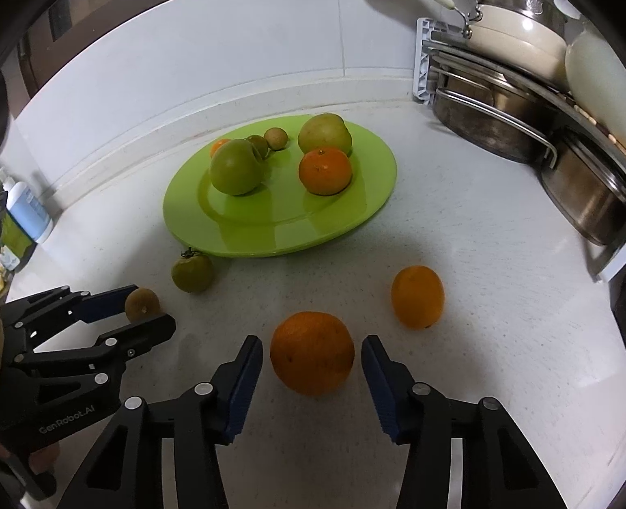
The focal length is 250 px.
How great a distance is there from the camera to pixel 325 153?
18.6 cm

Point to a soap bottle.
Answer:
(29, 210)

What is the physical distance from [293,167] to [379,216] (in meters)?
0.10

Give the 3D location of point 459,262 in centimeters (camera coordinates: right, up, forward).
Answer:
(10.8, -0.4, 16.2)

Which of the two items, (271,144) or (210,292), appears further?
(271,144)

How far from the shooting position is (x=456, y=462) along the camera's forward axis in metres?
0.08

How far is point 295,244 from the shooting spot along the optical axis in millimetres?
158

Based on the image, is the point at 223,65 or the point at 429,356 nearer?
the point at 429,356

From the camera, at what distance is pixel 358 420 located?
0.357 feet

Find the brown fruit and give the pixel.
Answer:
[141,305]

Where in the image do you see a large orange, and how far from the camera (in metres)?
(312, 352), 0.101 metres

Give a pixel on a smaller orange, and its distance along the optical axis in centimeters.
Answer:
[418, 297], 12.2 centimeters

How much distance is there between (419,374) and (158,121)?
17.88 inches

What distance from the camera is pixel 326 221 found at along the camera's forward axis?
6.81 inches

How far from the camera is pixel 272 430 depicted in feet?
0.36

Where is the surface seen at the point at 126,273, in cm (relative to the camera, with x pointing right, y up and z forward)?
(-17.4, -1.4, 18.6)

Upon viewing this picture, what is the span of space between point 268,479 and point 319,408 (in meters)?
0.05

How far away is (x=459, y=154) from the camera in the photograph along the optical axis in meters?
0.25

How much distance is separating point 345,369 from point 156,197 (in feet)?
0.91

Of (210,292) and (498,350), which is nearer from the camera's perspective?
(498,350)

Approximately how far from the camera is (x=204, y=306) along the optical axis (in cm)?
15.8
